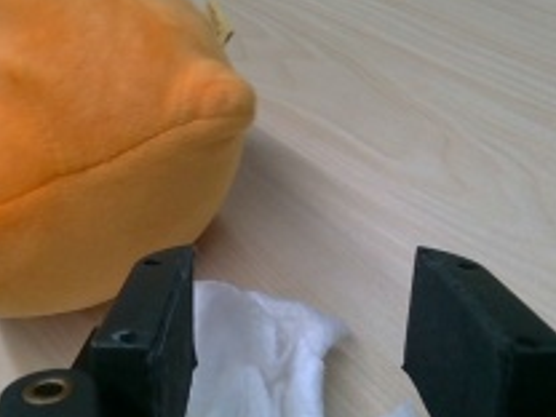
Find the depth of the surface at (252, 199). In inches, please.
9.2 inches.
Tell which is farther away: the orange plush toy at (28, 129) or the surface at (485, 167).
The surface at (485, 167).
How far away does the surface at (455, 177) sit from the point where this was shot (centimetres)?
22.4 centimetres.
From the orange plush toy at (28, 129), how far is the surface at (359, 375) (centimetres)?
11.5 centimetres.
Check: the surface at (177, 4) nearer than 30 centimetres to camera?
Yes.
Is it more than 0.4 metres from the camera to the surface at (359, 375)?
No.
